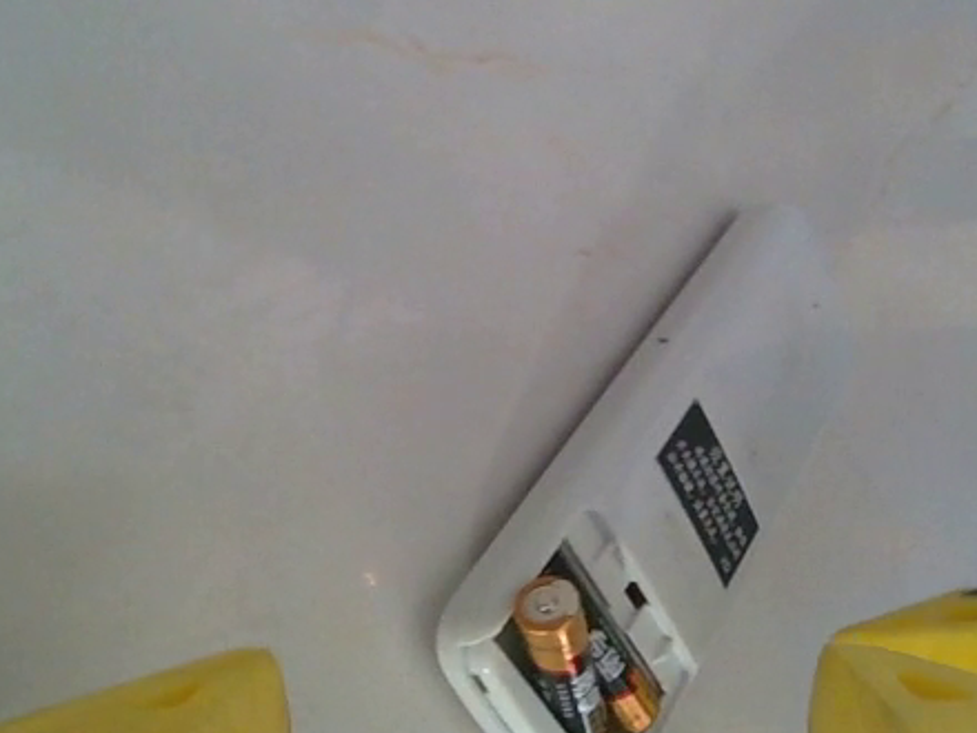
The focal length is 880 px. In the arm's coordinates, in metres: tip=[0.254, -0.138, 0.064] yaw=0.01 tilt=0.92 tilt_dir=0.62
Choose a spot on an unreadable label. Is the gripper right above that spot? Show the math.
Unreadable label: at (709, 491)
Spot straight below the gripper: (299, 612)
Error right in the image ≈ 0.078 m
Error up in the image ≈ 0.012 m
Image right, in the arm's axes = (cos(yaw), sin(yaw)) = (cos(0.01), sin(0.01)) = (1.000, 0.010)
Image up, in the arm's axes = (-sin(yaw), cos(yaw)) = (-0.010, 1.000)
Move = error right × image right + error up × image up = 0.078 × (1.000, 0.010) + 0.012 × (-0.010, 1.000) = (0.078, 0.013) m
Goal = tip + move = (0.254, -0.138) + (0.078, 0.013) = (0.332, -0.125) m
Length of the move = √(0.078² + 0.013²) = 0.079 m
Lined up (within 0.02 m)? 0.079 ≥ 0.02, so no
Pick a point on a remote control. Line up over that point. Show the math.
Remote control: at (693, 365)
Spot straight below the gripper: (299, 612)
Error right in the image ≈ 0.072 m
Error up in the image ≈ 0.036 m
Image right, in the arm's axes = (cos(yaw), sin(yaw)) = (cos(0.01), sin(0.01)) = (1.000, 0.010)
Image up, in the arm's axes = (-sin(yaw), cos(yaw)) = (-0.010, 1.000)
Move = error right × image right + error up × image up = 0.072 × (1.000, 0.010) + 0.036 × (-0.010, 1.000) = (0.072, 0.037) m
Goal = tip + move = (0.254, -0.138) + (0.072, 0.037) = (0.326, -0.101) m
Length of the move = √(0.072² + 0.037²) = 0.081 m
Already lined up (within 0.02 m)? 0.081 ≥ 0.02, so no
